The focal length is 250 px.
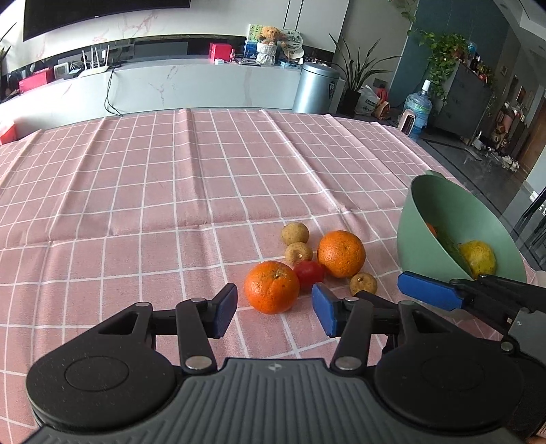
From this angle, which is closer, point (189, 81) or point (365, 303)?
point (365, 303)

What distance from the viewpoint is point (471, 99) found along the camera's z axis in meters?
2.13

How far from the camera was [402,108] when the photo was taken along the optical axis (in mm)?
2302

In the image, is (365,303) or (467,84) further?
(467,84)

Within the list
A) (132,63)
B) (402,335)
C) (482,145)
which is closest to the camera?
(402,335)

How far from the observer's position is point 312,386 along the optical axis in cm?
5.0

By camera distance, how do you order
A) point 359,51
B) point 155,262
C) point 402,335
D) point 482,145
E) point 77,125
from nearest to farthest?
point 402,335 → point 155,262 → point 77,125 → point 359,51 → point 482,145

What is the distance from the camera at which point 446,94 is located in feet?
6.52

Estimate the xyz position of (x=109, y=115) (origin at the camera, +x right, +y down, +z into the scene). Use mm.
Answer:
(-1060, -727, 1272)

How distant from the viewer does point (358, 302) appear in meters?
0.10

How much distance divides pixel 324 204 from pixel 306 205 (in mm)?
27

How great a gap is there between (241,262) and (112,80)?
5.245ft

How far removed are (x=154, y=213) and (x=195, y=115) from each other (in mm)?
289

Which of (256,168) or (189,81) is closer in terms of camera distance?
(256,168)

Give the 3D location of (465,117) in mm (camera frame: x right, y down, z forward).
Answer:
(2434, -1411, 2330)

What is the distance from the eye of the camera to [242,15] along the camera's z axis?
1308 mm

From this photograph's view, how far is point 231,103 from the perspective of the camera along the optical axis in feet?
5.15

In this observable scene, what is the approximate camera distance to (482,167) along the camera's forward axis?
2266 millimetres

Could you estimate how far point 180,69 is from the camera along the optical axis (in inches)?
50.05

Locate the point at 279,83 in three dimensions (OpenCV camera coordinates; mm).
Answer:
(38, -1002, 1565)

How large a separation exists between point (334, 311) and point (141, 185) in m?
0.28

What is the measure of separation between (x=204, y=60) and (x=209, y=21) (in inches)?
12.20

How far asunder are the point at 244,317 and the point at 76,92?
1.74 m
